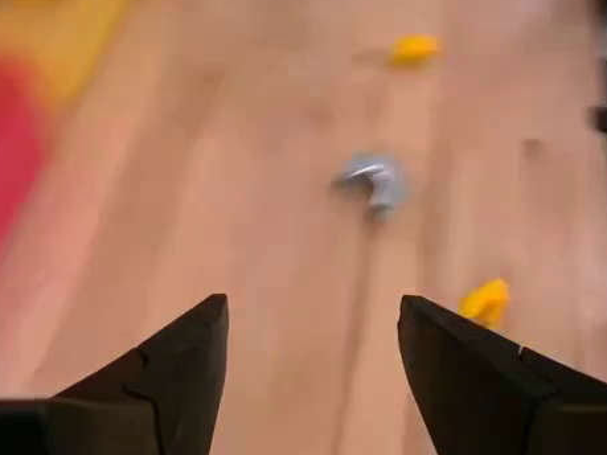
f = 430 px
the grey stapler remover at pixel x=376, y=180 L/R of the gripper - Right
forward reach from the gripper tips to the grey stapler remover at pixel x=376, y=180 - 23.1 cm
